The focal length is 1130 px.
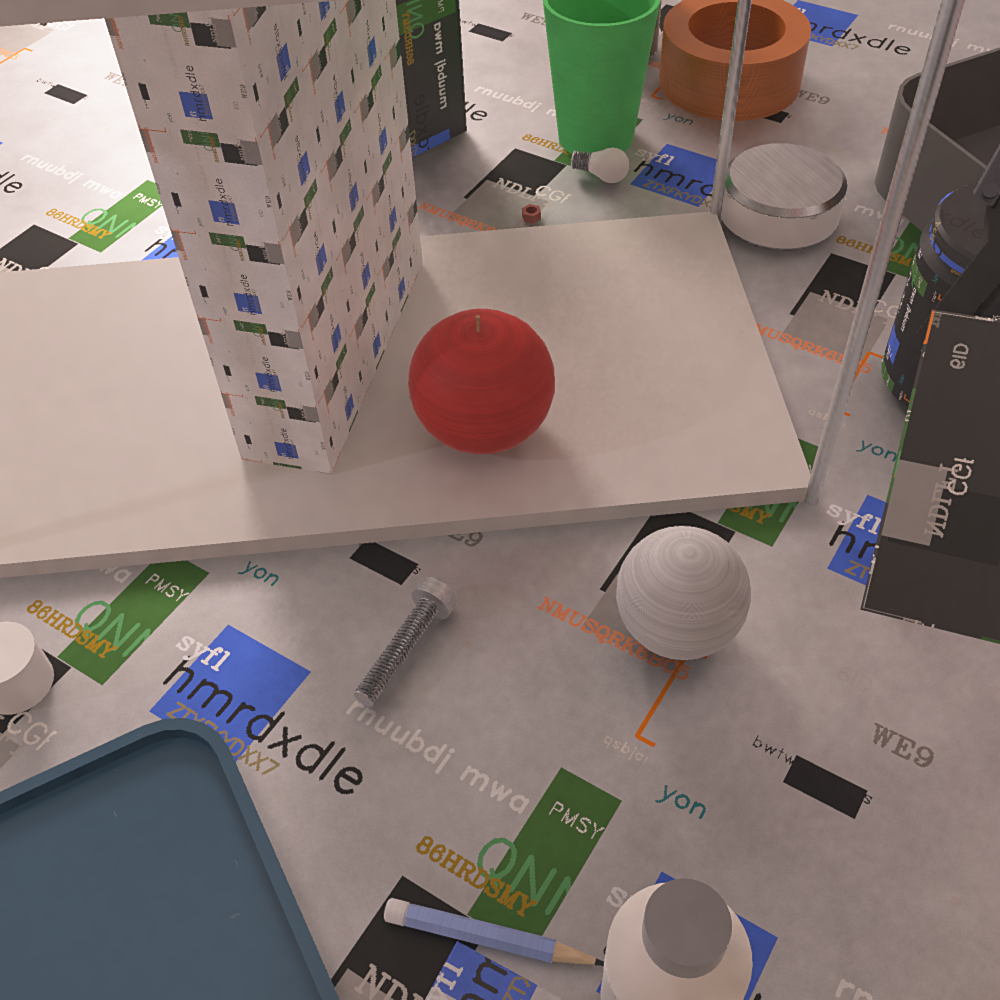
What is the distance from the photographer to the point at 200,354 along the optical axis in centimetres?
72.2

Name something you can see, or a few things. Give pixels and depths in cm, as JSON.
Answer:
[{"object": "bulb", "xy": [602, 163], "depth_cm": 82.8}, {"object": "bottle", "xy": [676, 946], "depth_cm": 38.4}]

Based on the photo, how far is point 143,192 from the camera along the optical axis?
0.86 metres

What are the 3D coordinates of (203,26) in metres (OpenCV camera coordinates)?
(-0.117, -0.187, 0.448)

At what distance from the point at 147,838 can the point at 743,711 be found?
0.956ft

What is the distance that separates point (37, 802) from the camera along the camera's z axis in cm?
53.9

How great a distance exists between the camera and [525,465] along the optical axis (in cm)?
65.4

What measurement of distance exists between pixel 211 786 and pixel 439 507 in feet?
0.63

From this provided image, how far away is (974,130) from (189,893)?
0.77m

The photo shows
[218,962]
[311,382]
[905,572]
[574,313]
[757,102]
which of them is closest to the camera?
[905,572]

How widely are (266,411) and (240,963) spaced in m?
0.28

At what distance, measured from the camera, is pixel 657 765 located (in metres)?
0.55

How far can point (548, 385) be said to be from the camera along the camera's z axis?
62.5cm

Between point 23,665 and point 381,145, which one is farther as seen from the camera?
point 381,145

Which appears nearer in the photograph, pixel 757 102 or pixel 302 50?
pixel 302 50

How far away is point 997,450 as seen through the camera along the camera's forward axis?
0.26m

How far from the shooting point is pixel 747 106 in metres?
0.88

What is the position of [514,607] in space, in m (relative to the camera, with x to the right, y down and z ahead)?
(0.008, 0.057, 0.606)
